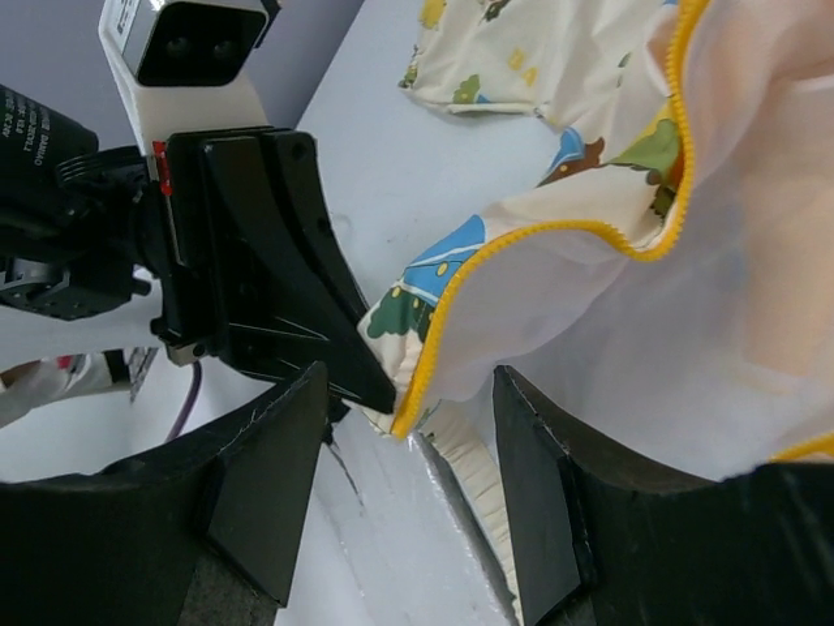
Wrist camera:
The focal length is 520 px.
> Under 0.02 m from my fingertips to the yellow zipper at pixel 430,361? Yes or no?
No
